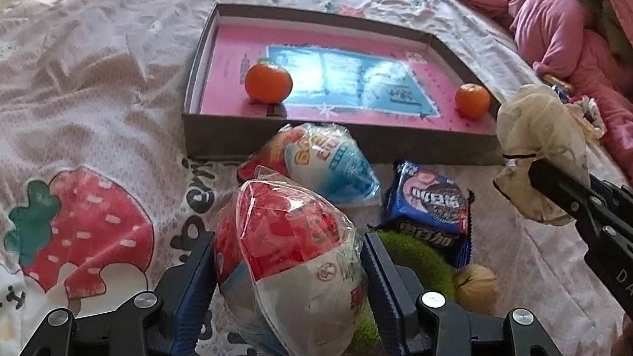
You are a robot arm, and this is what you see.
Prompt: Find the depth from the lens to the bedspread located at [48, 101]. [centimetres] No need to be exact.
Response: 22 centimetres.

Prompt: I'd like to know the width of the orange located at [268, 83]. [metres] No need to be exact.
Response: 0.04 metres.

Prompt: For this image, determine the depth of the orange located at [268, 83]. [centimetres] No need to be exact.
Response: 24 centimetres.

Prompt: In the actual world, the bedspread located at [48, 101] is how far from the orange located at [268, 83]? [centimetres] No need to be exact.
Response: 20 centimetres.

